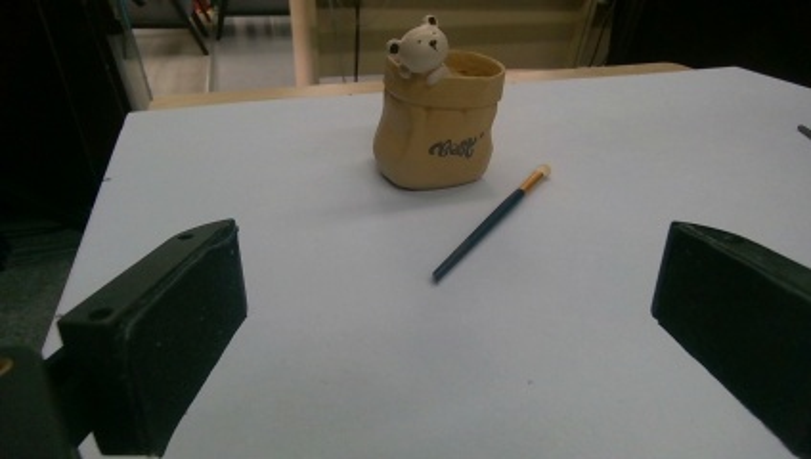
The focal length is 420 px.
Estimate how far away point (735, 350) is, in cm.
7.4
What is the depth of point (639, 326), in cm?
20.1
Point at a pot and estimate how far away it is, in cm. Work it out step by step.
Location: (438, 119)
Edge pixels: (384, 111), (490, 128)
Size in pixels = √((490 - 384)² + (128 - 111)²) = 107 px
True size ≈ 7.0 cm
Distance = focal length × true size / size in pixels = 420 × 7.0 / 107 = 27.5 cm
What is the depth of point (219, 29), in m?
3.415
